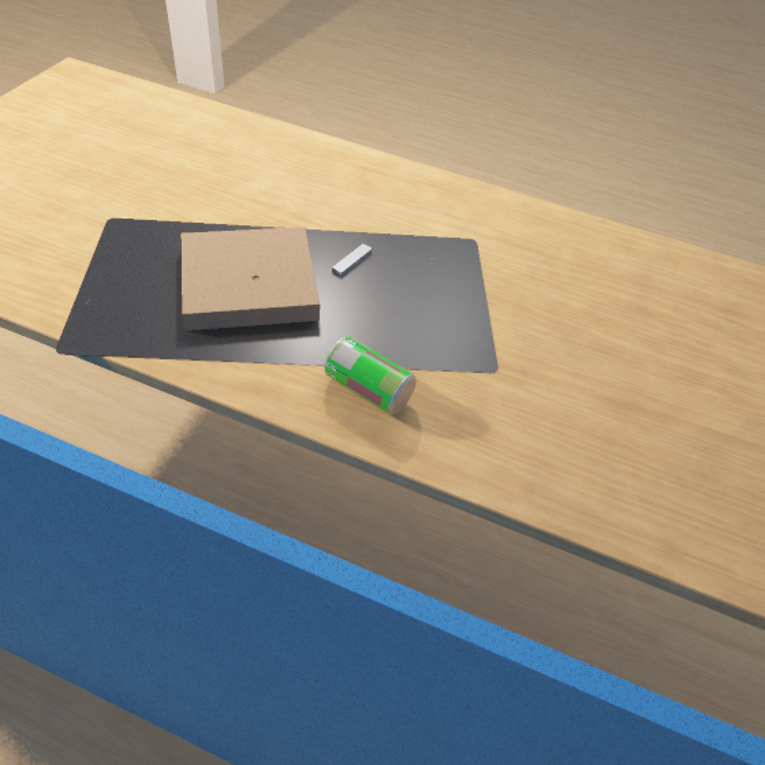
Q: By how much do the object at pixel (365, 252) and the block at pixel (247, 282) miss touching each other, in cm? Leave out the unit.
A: 3.7
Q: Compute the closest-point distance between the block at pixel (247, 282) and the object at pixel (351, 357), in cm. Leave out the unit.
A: 9.2
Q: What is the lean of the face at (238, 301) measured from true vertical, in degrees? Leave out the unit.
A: 90
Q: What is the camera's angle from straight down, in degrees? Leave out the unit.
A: 40
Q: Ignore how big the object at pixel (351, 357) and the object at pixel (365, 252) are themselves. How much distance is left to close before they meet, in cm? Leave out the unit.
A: 19.0
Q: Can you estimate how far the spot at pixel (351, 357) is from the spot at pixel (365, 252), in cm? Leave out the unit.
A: 30.6
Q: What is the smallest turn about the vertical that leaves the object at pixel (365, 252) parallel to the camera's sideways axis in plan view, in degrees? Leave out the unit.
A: 54
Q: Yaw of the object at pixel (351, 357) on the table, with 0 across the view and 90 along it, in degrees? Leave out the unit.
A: 36
